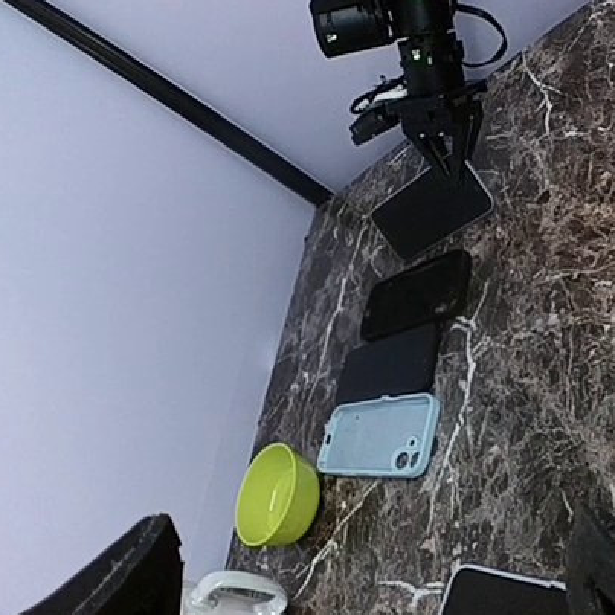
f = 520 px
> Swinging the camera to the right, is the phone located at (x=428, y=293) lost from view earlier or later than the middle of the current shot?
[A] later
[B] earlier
A
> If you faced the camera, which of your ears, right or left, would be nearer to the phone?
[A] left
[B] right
A
